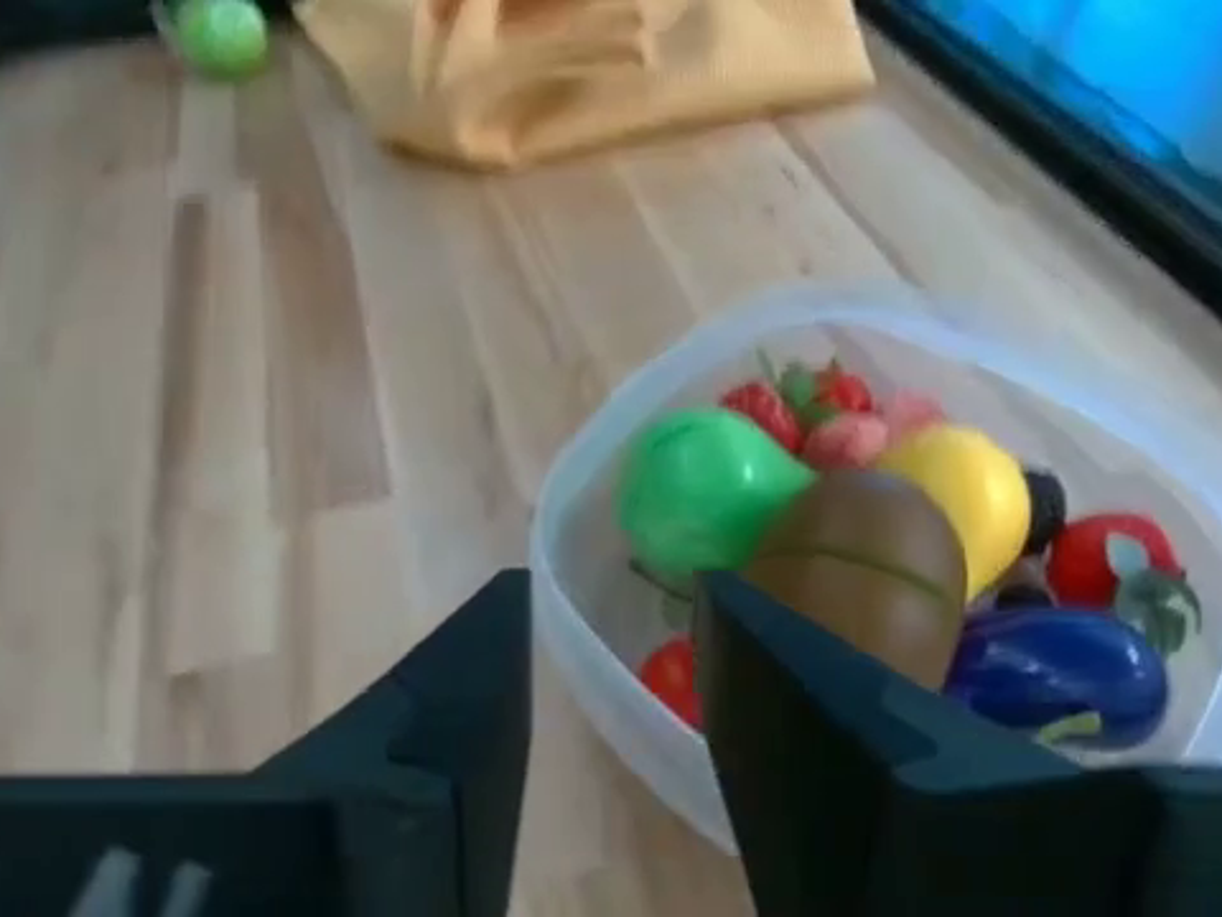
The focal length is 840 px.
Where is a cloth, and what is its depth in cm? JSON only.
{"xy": [497, 85], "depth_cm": 40.4}
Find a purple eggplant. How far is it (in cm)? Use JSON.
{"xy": [1052, 663], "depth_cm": 19.9}
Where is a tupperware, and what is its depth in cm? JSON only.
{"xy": [1131, 459], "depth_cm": 25.1}
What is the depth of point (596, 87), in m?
0.415
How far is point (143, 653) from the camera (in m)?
0.266
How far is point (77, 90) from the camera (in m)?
0.532
